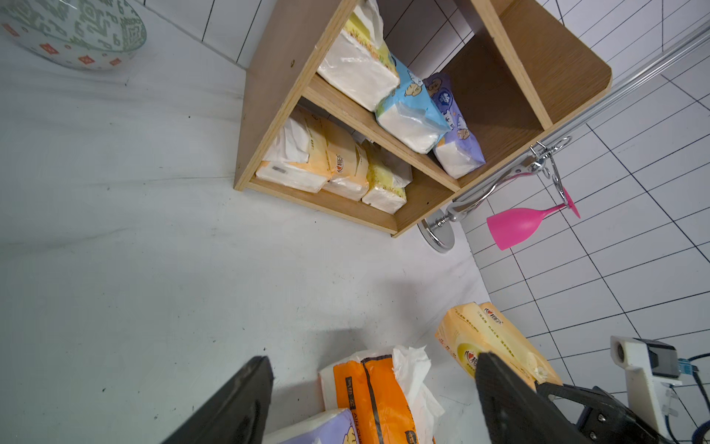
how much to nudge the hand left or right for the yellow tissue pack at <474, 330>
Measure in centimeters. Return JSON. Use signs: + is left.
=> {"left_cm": -14.2}
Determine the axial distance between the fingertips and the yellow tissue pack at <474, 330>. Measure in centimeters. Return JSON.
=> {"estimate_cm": 17.1}
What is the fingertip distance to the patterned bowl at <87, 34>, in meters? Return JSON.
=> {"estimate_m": 0.441}
